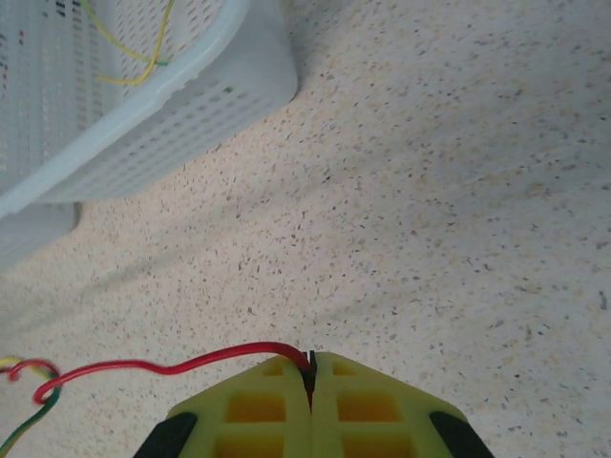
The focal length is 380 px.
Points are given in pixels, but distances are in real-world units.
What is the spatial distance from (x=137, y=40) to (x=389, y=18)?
254 mm

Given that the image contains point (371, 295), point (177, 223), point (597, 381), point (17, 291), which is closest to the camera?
point (597, 381)

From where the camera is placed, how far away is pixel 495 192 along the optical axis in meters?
0.186

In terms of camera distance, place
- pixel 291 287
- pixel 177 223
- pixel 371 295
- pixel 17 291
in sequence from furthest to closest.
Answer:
1. pixel 17 291
2. pixel 177 223
3. pixel 291 287
4. pixel 371 295

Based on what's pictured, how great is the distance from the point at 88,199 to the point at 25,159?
0.056 meters

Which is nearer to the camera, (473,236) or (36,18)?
(473,236)

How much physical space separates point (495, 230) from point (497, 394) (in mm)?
78

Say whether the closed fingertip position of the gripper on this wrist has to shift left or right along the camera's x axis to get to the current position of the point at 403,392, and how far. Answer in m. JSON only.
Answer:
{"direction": "right", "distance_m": 0.017}

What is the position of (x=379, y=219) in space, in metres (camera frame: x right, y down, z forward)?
(0.042, -0.007, 0.215)

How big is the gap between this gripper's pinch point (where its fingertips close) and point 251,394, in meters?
0.025

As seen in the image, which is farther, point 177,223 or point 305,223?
point 177,223

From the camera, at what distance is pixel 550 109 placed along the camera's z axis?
0.179 metres

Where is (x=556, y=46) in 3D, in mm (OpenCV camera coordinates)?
(122, -92, 182)

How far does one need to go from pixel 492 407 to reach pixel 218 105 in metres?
0.212

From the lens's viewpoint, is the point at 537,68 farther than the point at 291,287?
No

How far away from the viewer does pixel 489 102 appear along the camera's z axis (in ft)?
0.635

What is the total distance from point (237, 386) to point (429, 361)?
0.145 metres

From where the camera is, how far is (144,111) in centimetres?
17.1

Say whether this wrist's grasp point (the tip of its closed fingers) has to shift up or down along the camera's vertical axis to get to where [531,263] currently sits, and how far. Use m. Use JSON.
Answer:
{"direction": "up", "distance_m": 0.020}

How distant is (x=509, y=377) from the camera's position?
6.77 inches

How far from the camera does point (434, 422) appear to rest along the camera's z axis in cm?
6.0

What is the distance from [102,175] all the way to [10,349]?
0.301 m

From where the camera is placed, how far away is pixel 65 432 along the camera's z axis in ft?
1.109

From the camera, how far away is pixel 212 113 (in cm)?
22.1

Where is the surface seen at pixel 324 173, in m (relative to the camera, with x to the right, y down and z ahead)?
(0.011, -0.038, 0.238)

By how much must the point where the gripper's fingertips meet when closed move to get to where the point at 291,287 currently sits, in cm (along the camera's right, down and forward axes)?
(-1.1, 0.0, 14.5)

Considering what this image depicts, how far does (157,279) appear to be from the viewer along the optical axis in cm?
30.4
